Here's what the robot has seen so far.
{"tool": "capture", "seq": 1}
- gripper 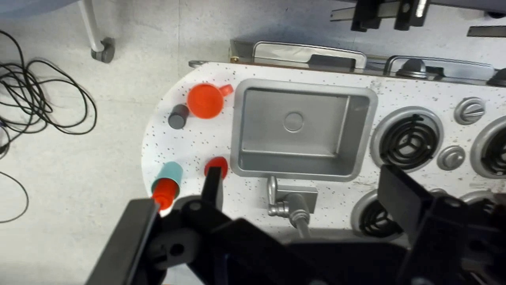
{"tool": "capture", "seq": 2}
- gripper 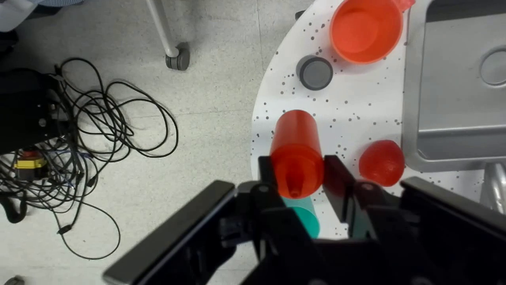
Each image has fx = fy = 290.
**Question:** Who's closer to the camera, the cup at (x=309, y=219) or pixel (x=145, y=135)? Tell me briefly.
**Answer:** Should be the cup at (x=309, y=219).

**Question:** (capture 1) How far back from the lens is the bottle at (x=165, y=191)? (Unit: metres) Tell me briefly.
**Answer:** Depth: 0.459 m.

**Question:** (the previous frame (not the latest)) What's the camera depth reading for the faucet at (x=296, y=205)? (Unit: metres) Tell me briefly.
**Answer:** 0.516 m or so.

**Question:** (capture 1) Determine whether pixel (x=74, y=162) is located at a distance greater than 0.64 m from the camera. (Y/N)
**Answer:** Y.

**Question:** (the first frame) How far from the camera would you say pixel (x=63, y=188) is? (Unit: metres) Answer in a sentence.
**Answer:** I'd estimate 1.136 m.

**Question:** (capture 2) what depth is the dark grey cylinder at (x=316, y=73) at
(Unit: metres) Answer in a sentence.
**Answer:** Its depth is about 0.242 m.

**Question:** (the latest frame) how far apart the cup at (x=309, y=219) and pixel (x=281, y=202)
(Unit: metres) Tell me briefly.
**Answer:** ~0.131 m

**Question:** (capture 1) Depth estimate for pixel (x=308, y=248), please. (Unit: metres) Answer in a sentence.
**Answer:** Pixel (x=308, y=248) sits about 0.092 m away.

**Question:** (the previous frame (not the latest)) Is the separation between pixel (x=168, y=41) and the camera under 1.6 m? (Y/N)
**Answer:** Y.

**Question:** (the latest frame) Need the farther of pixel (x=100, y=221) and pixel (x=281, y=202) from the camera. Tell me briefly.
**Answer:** Looks like pixel (x=100, y=221).

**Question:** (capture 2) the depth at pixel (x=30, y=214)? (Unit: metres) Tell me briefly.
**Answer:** Roughly 1.095 m.

